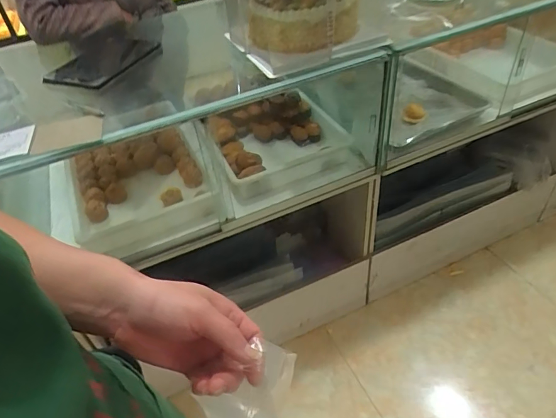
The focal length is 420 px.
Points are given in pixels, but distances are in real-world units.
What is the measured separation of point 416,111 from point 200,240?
0.844 metres

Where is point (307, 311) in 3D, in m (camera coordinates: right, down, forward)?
(0.107, 0.366, 1.497)

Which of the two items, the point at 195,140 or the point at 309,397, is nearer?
the point at 195,140

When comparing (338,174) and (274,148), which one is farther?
(274,148)

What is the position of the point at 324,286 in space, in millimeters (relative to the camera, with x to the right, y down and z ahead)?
(160, 267, 1449)

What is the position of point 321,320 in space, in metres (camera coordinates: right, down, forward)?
(0.161, 0.419, 1.569)

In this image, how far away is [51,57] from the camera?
1.140 meters

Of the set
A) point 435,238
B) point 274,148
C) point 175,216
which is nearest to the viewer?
point 175,216

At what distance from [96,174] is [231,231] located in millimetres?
484

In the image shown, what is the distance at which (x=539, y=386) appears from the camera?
1.338m

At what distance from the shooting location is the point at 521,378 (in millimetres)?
1370

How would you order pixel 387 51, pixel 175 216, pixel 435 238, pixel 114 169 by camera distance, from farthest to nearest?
pixel 435 238 > pixel 114 169 > pixel 175 216 > pixel 387 51

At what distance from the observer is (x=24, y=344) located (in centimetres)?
23.4

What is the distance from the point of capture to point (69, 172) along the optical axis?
117.9cm

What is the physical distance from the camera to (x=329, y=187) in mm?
1149

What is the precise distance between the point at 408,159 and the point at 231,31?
0.602m

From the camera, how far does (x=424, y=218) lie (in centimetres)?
151.8

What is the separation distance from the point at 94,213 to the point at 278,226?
29.15 inches

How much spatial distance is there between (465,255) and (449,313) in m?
0.273

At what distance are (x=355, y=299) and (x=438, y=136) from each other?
682mm

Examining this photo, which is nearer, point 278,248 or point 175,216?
point 175,216

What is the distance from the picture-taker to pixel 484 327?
1531mm

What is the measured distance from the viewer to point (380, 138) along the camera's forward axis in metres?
1.120
